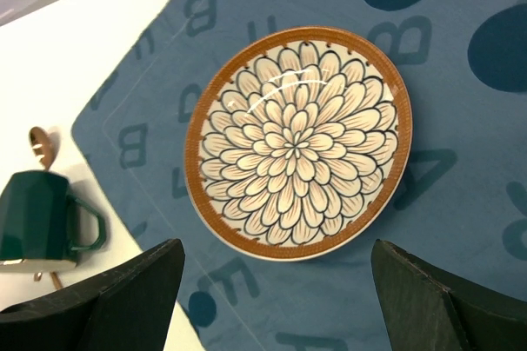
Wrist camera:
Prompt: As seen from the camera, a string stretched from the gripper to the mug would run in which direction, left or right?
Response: Left.

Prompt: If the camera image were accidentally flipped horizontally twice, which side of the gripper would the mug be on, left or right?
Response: Left.

